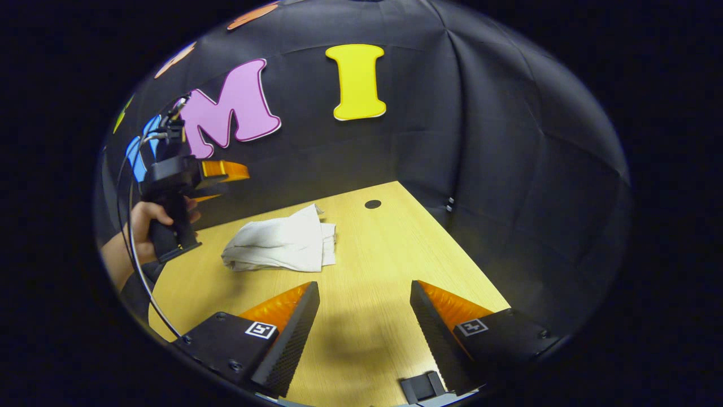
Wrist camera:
The camera sees the folded trousers at x=283, y=243 at a depth of 43.1 cm.
Given pixel x=476, y=282 and pixel x=286, y=142, the farther one from the lens is pixel x=286, y=142.
Straight-line distance, pixel x=452, y=144 to the folded trousers at x=283, y=243: 65.5 cm.
